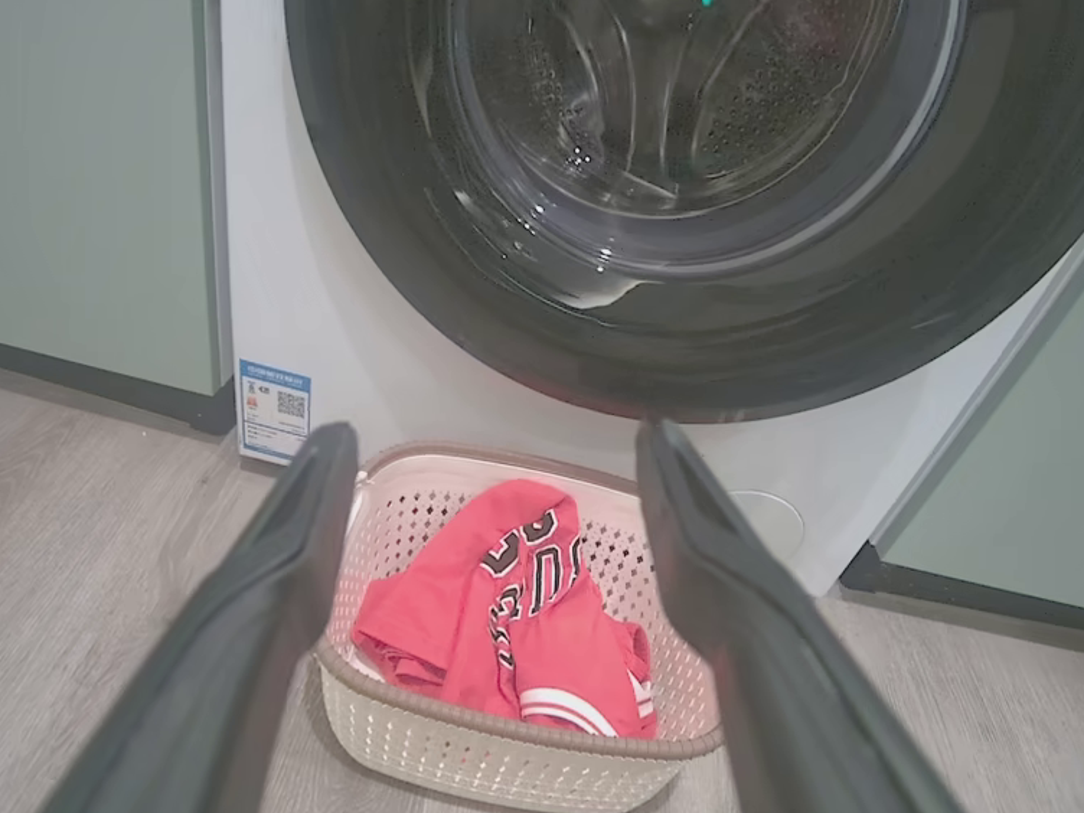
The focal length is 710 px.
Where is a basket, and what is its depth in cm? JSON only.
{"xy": [463, 753], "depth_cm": 45.0}
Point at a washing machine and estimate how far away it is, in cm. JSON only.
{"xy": [694, 118], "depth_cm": 49.1}
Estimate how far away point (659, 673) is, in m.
0.598
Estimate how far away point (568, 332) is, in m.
0.526
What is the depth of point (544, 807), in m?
0.508
